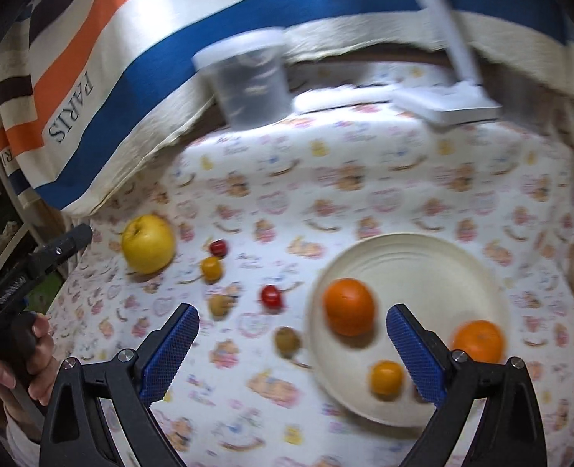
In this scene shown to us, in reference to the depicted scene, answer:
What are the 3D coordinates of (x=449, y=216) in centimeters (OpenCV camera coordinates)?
(19.6, -2.2, 23.5)

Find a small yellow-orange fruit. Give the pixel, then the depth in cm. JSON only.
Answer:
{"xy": [386, 378], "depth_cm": 13.6}

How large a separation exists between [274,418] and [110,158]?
349 millimetres

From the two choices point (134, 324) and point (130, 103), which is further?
point (134, 324)

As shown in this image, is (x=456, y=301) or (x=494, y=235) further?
(x=494, y=235)

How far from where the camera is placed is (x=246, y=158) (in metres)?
0.246

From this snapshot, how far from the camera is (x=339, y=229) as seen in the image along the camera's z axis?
283 millimetres

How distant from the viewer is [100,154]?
235 mm

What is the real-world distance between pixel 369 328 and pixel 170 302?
238mm

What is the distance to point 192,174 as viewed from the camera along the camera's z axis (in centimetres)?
27.5

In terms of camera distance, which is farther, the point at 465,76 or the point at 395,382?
the point at 465,76

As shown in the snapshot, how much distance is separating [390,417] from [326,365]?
0.224ft

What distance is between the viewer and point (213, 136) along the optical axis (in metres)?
0.257

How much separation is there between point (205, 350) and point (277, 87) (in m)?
0.289

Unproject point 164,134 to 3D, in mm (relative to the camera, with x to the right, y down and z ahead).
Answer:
(-140, -113, 227)

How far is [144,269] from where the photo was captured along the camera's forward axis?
0.289 metres

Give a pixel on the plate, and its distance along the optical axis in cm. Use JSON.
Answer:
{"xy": [427, 256], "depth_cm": 22.5}

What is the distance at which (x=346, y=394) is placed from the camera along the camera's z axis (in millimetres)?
141

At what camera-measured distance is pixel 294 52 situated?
0.215 metres
